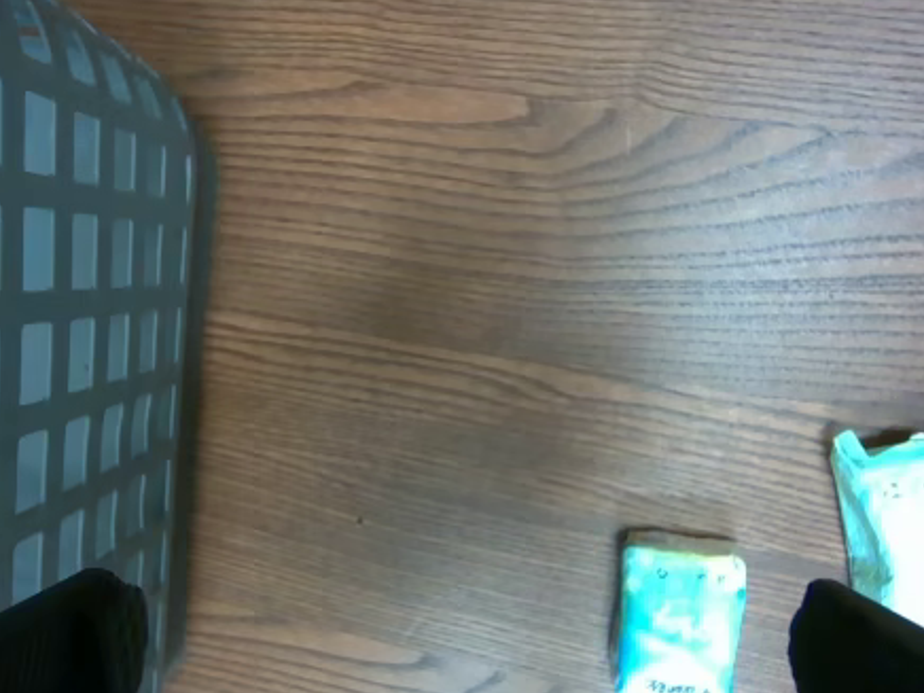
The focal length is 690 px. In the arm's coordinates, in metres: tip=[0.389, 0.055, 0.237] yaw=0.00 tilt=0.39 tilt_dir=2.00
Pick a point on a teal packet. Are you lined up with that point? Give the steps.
Teal packet: at (681, 602)
Going straight down, the gripper lands at: (543, 390)
Gap right in the picture ≈ 0.064 m
Gap up in the picture ≈ -0.090 m
Picture right, in the arm's axes = (cos(yaw), sin(yaw)) = (cos(0.00), sin(0.00)) = (1.000, 0.000)
Picture up, in the arm's axes = (-sin(yaw), cos(yaw)) = (0.000, 1.000)
Move = gap right × picture right + gap up × picture up = 0.064 × (1.000, 0.000) + (-0.090) × (0.000, 1.000) = (0.064, -0.090) m
Target = tip + move = (0.389, 0.055) + (0.064, -0.090) = (0.453, -0.035) m
Distance to move = √(0.064² + (-0.090)²) = 0.110 m
Lined up (within 0.02 m)? 0.110 ≥ 0.02, so no
